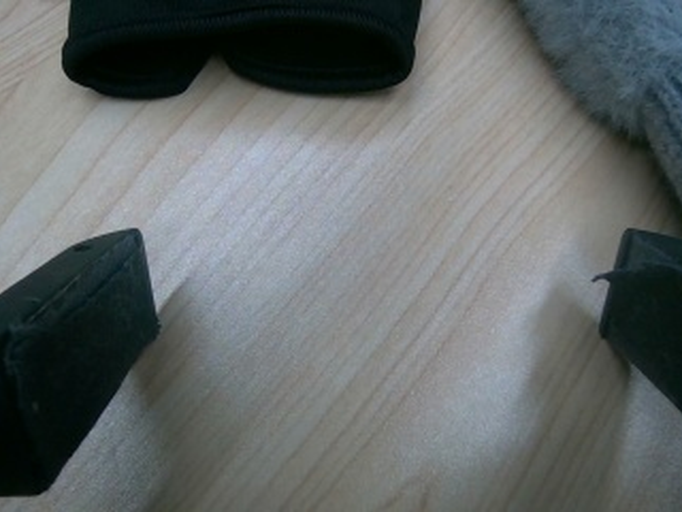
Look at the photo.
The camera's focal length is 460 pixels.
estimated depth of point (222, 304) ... 98 mm
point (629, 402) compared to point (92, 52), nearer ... Point (629, 402)
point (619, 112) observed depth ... 110 mm
